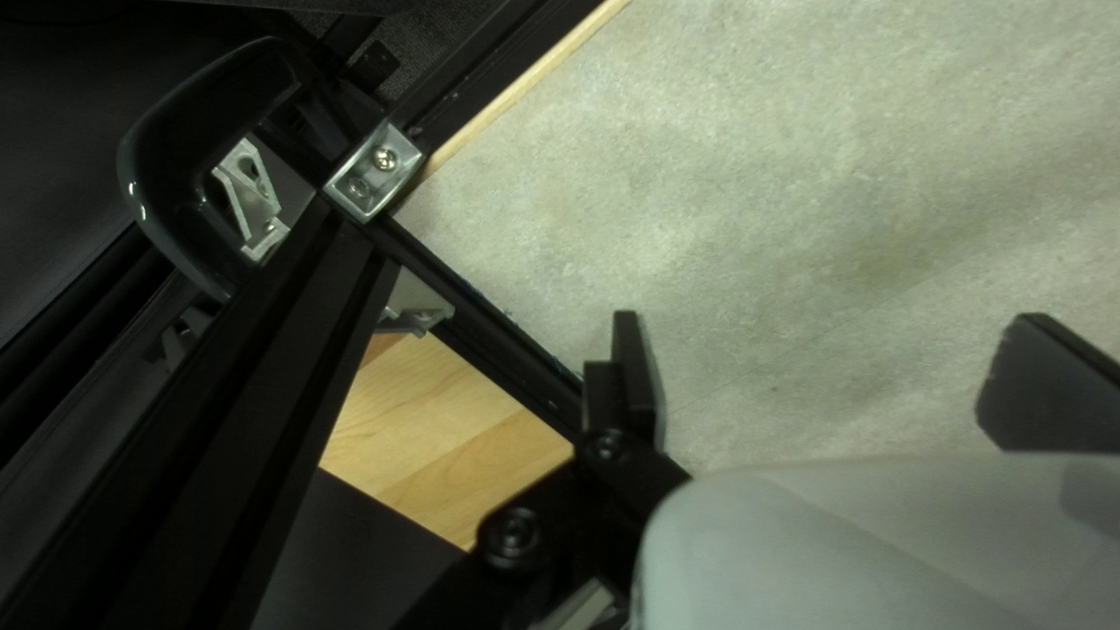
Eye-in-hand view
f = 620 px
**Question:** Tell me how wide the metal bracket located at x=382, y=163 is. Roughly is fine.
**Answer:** About 2 centimetres.

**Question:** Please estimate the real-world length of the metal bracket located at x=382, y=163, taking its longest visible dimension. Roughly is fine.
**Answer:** About 3 centimetres.

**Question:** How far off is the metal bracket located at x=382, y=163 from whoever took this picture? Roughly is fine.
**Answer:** About 23 centimetres.

